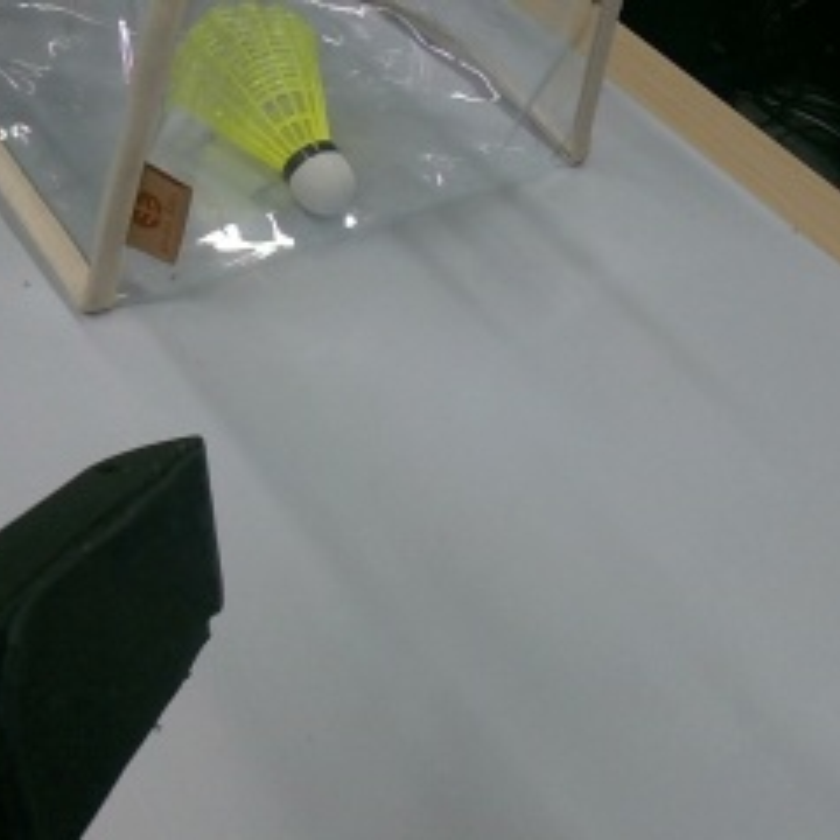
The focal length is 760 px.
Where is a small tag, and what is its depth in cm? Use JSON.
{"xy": [162, 201], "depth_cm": 25.7}
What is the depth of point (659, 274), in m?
0.359
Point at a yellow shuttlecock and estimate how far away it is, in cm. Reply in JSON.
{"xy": [246, 71], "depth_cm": 31.2}
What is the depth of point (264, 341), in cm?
28.6
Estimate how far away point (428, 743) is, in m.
0.215
